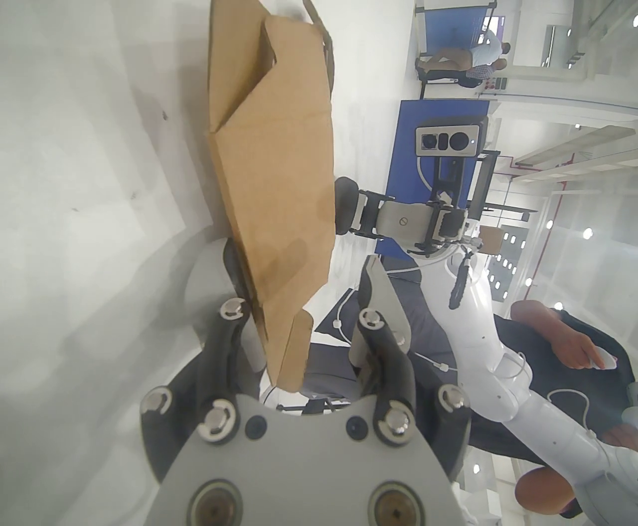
Input: is the point at (264,216) nearer to camera compared to the point at (564,263)
Output: yes
Input: what is distance of the point at (169,427) to the camera
Answer in meters. Use a full sentence.
Output: The point at (169,427) has a depth from the camera of 0.06 m.
Input: So how far away from us is the point at (429,30) in this picture in meters? Use a full sentence.
Output: The depth of the point at (429,30) is 3.35 m.
